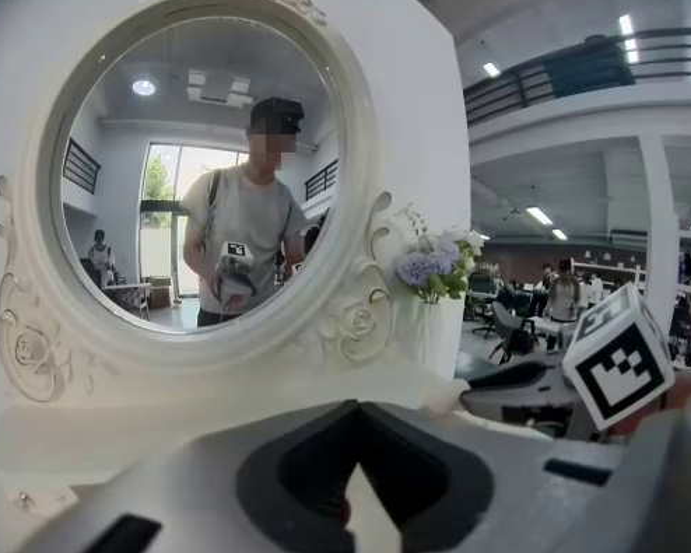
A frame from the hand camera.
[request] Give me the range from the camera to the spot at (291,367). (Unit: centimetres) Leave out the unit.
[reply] 30.6
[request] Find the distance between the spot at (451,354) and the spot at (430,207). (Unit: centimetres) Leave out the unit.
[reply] 42.6
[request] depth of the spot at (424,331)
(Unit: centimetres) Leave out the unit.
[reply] 39.8
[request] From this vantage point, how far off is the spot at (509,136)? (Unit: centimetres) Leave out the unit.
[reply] 183.7
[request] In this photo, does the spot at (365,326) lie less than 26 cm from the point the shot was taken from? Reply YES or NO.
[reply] NO.
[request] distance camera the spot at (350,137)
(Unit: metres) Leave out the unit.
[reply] 0.328
